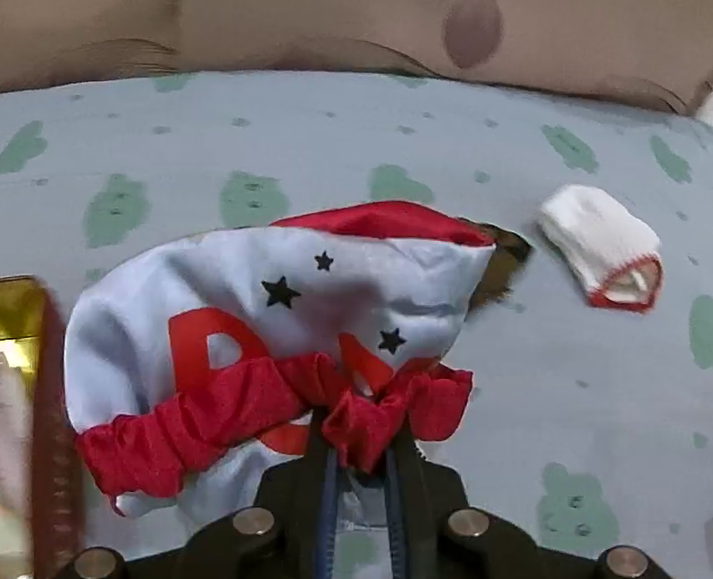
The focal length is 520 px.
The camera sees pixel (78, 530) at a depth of 0.174 meters.
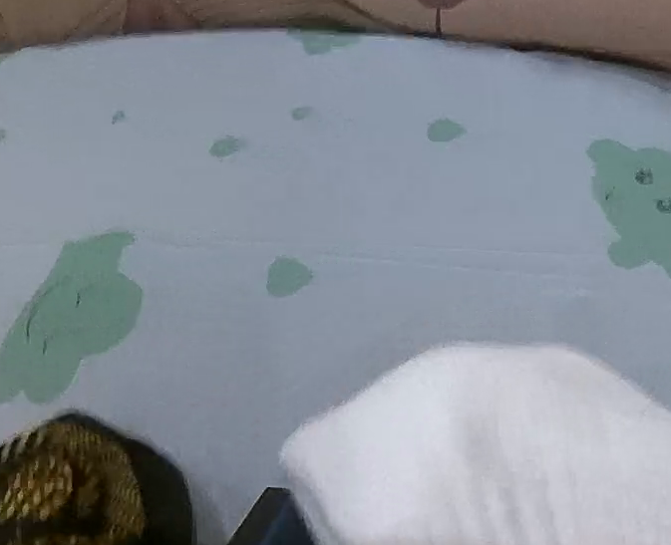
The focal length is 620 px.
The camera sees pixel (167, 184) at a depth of 0.205 meters.
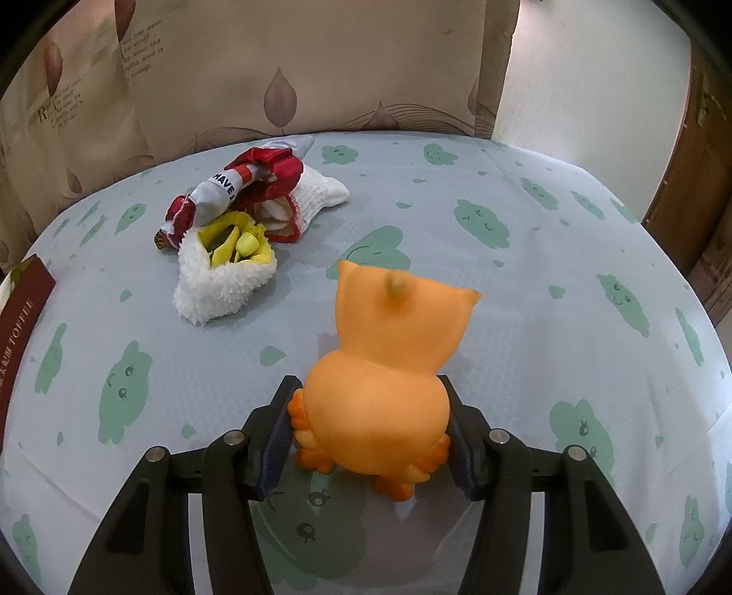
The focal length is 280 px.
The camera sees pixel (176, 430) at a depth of 0.107 meters.
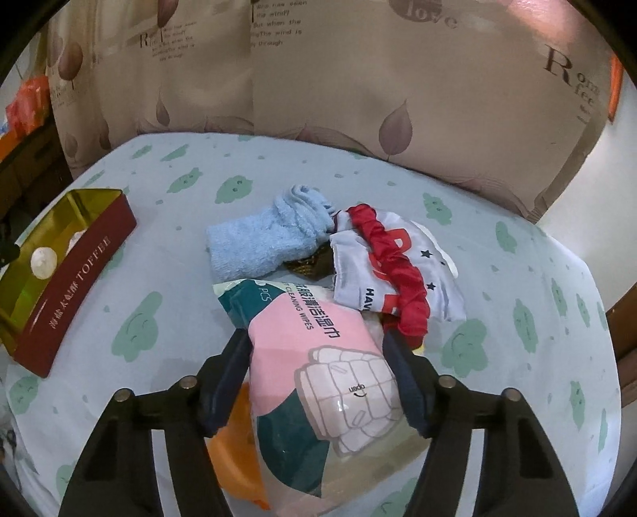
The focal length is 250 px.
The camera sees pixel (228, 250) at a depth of 0.193 meters.
